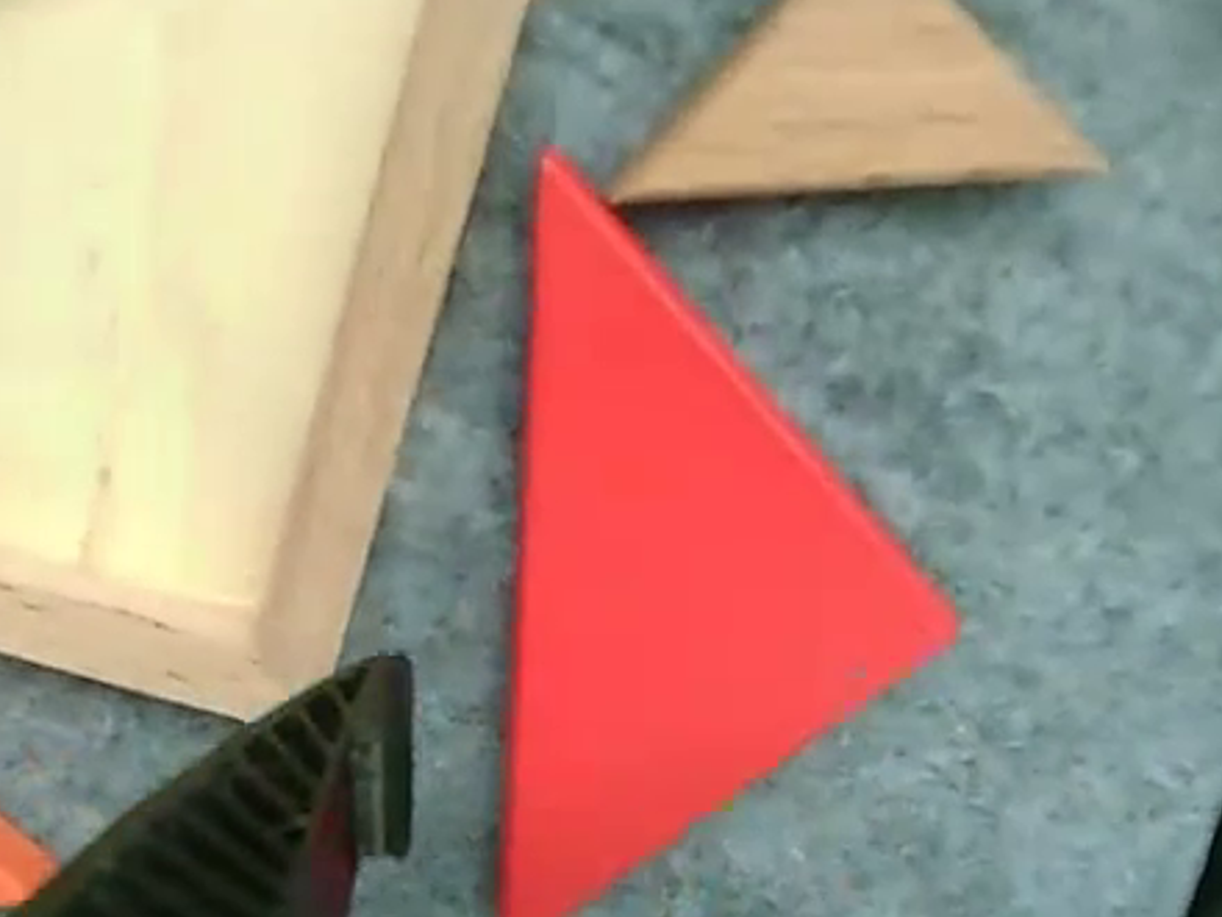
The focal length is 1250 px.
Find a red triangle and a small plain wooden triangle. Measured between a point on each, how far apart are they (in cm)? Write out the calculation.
Red triangle: pixel (717, 601), depth: about 13.6 cm
Small plain wooden triangle: pixel (865, 81), depth: about 11.8 cm
Gap across the image: about 5.2 cm
Depth gap = 13.6 - 11.8 = 1.8 cm
Straight-line distance = sqrt(gap across the image^2 + depth gap^2) = sqrt(5.2^2 + 1.8^2) = 5.5 cm
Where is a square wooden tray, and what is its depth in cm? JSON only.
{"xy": [12, 290], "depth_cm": 13.4}
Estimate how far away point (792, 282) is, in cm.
13.4
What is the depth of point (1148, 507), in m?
0.14
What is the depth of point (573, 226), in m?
0.12
